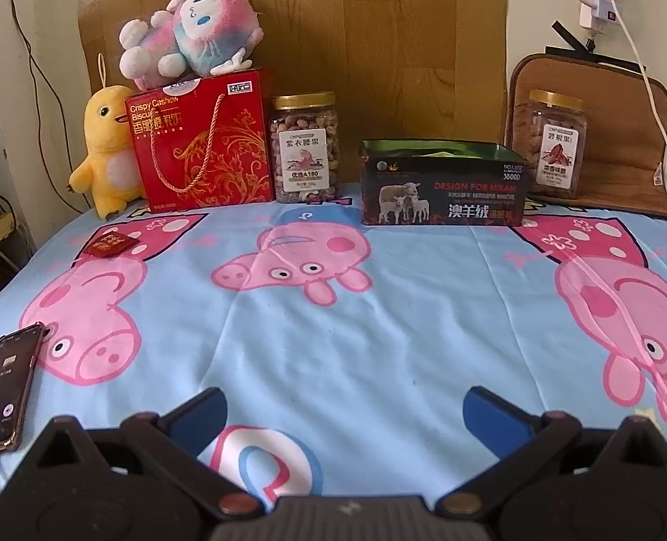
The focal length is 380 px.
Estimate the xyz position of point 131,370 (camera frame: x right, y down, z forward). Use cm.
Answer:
(-16.0, 7.5, 26.0)

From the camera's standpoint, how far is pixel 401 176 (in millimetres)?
406

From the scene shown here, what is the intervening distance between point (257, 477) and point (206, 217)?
0.385 meters

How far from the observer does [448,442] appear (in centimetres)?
19.7

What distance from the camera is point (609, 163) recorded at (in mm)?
548

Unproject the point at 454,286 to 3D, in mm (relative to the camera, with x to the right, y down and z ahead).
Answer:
(107, 13, 322)

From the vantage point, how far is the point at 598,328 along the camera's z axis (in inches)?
10.26

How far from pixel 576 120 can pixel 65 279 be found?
2.402ft

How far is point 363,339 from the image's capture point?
0.905ft

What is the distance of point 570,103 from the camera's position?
44.0 centimetres

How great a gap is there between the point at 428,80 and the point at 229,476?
1.949ft

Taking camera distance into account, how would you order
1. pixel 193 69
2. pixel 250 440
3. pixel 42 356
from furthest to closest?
pixel 193 69
pixel 42 356
pixel 250 440

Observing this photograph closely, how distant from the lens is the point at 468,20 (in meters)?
0.475

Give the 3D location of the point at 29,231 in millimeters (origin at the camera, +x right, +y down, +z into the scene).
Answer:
(-611, -95, 572)

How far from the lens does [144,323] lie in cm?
30.6

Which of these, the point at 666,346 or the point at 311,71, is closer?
the point at 666,346

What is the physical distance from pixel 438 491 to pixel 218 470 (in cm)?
12.6

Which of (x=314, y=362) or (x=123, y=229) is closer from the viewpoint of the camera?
(x=314, y=362)

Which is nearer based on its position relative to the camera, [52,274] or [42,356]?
[42,356]

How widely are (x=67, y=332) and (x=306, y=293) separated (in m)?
0.247

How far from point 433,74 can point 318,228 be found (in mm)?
335

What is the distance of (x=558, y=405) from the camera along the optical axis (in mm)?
209

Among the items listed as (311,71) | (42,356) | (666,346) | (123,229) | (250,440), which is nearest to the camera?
(250,440)
